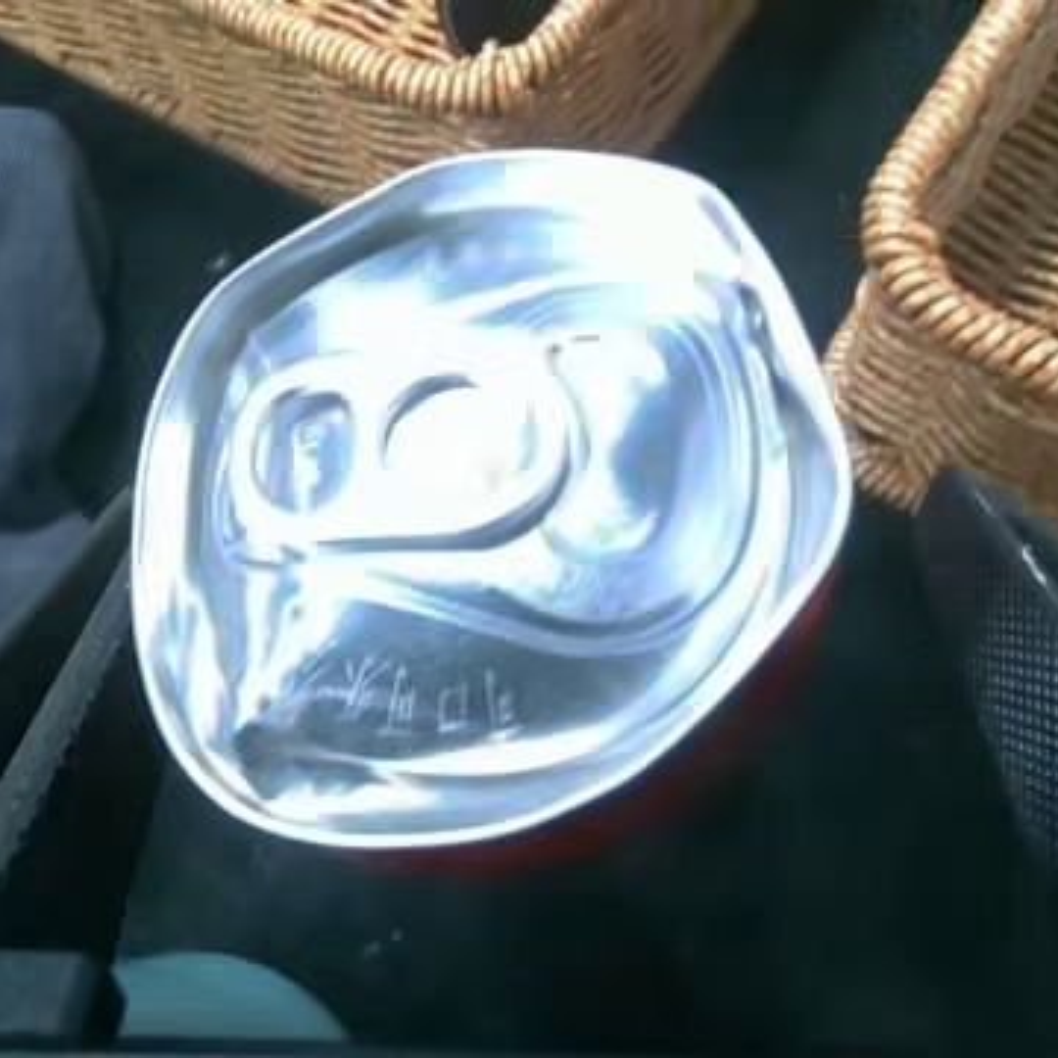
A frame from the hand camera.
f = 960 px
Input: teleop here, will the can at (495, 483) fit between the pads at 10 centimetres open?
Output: Yep
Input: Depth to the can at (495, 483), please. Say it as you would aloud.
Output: Eight centimetres
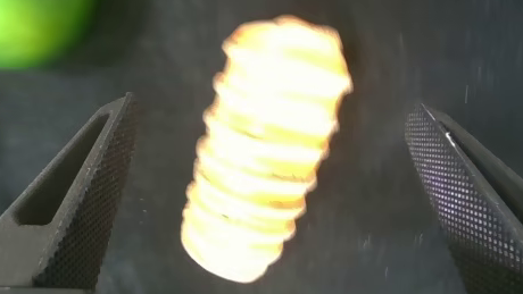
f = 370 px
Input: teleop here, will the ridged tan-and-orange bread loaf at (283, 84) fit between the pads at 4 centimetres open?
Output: Nope
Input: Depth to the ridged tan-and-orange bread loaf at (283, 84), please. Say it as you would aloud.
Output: Sixteen centimetres
